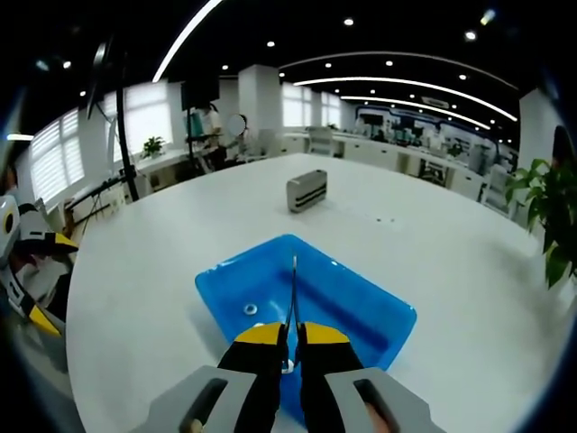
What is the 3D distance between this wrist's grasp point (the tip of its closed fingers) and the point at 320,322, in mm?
64

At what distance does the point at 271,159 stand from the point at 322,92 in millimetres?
5789

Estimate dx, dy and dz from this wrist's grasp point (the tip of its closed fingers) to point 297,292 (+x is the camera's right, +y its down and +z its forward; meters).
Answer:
(0.003, 0.008, 0.086)

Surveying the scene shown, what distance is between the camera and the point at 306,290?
0.21 meters

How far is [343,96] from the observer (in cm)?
498.8

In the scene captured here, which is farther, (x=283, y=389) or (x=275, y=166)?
(x=275, y=166)

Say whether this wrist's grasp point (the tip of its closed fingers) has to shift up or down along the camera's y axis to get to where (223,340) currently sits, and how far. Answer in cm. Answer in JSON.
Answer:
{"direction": "down", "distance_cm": 4.5}

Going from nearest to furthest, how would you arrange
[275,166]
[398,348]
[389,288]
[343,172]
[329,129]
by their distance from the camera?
[398,348], [389,288], [343,172], [275,166], [329,129]

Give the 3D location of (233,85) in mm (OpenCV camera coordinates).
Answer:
(-1457, -3693, 3610)

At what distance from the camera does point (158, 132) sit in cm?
294.2

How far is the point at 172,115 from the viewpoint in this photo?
3.02 metres

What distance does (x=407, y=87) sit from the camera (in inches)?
127.79

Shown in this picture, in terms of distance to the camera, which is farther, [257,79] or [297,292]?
[257,79]

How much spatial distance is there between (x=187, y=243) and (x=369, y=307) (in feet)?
0.97

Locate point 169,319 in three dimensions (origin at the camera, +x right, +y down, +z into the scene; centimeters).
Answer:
(-14.0, 10.1, 16.9)

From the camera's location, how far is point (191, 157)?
1.60 metres

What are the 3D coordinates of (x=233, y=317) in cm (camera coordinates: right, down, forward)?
(-6.0, 9.1, 18.0)

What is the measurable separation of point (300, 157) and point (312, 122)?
526.6cm

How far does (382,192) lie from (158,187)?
378.1cm

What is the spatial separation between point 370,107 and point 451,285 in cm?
641.9

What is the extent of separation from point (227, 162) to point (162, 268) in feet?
7.43

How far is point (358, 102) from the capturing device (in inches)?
191.50

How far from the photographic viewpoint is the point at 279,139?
3.27 metres

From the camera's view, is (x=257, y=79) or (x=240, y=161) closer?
(x=240, y=161)

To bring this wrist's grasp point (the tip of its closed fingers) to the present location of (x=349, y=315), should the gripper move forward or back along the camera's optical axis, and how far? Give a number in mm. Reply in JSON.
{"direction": "forward", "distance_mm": 49}

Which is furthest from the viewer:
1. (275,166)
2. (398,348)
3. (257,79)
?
(257,79)

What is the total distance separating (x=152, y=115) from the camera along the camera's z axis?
2663mm
